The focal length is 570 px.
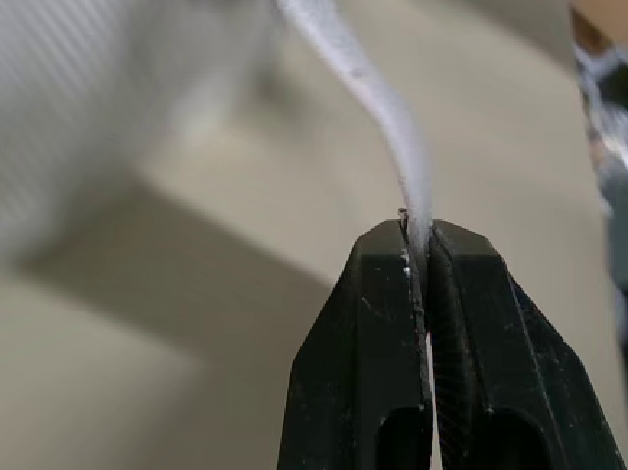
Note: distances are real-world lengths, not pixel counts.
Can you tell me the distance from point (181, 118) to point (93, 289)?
0.134 ft

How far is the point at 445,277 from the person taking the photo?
7.6cm

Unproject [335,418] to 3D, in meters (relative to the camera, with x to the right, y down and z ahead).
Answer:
(0.002, 0.019, 0.061)

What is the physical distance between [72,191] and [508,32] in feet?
0.624

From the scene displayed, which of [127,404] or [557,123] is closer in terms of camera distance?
[127,404]

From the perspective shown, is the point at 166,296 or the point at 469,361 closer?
the point at 469,361

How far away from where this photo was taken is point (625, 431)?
0.503 ft

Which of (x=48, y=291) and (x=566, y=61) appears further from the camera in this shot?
(x=566, y=61)

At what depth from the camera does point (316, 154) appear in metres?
0.138

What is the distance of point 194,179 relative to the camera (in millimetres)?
117

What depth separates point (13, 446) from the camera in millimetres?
85

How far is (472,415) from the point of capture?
6.1 cm

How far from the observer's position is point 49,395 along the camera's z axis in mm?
89

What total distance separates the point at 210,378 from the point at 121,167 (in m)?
0.041

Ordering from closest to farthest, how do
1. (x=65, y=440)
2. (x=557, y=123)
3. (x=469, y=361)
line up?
1. (x=469, y=361)
2. (x=65, y=440)
3. (x=557, y=123)

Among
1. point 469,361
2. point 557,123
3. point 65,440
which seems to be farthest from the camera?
point 557,123

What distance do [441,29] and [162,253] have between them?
0.455 feet

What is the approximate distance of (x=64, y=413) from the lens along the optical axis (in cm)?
8.9

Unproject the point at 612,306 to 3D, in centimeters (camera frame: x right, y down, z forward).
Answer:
(9.5, 2.3, 17.4)

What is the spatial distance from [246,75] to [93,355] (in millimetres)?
73

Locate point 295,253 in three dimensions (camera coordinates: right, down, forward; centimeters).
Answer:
(-0.4, 0.4, 12.3)

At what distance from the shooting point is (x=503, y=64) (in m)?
0.209
